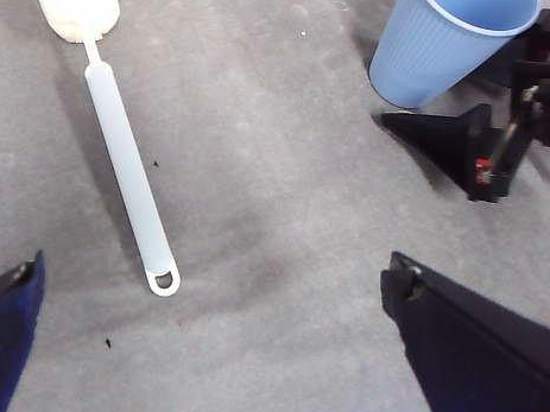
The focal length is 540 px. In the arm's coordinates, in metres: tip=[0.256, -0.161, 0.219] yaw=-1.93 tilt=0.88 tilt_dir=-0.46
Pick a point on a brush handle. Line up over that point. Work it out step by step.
Brush handle: pixel (156, 254)
Spot straight below the gripper: (174, 386)
Offset right in the picture ~ -0.015 m
Offset up in the picture ~ 0.076 m
Picture right, in the arm's axes = (cos(yaw), sin(yaw)) = (cos(-1.93), sin(-1.93)) = (-0.352, -0.936)
Picture up, in the arm's axes = (-sin(yaw), cos(yaw)) = (0.936, -0.352)
Move = offset right * picture right + offset up * picture up = -0.015 * (-0.352, -0.936) + 0.076 * (0.936, -0.352) = (0.076, -0.013) m
Goal = tip + move = (0.256, -0.161) + (0.076, -0.013) = (0.332, -0.174) m
Length of the move = sqrt(0.076**2 + (-0.013)**2) = 0.077 m
Lined up before the move (within 0.02 m)? 0.077 >= 0.02, so no
